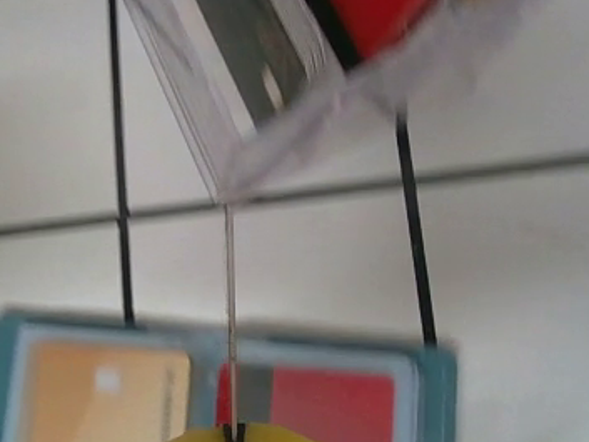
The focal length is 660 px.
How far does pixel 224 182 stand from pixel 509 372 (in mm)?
110

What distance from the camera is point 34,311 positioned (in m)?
0.229

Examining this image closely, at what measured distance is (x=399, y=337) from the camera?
215 mm

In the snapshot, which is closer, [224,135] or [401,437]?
[401,437]

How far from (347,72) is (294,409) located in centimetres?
10.3

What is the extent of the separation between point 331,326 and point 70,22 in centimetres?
15.1

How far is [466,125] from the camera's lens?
0.738 feet

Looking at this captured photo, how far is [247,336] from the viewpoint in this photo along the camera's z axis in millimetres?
220

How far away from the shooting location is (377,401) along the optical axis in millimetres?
203

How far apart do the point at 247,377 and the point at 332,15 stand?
11.3 cm

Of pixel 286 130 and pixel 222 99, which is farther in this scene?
pixel 222 99

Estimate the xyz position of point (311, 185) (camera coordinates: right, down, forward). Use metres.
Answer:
(0.005, -0.012, 0.227)

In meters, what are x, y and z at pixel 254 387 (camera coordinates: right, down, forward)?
(-0.013, 0.052, 0.206)

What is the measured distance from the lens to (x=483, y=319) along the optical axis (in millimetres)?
214

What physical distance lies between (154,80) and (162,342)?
96 mm

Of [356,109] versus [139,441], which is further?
[356,109]

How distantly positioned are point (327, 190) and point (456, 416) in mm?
82

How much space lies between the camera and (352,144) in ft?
0.747

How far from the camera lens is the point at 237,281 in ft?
0.734

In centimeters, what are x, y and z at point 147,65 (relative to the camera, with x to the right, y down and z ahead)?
(-5.5, -5.8, 24.1)

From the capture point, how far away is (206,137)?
233 millimetres
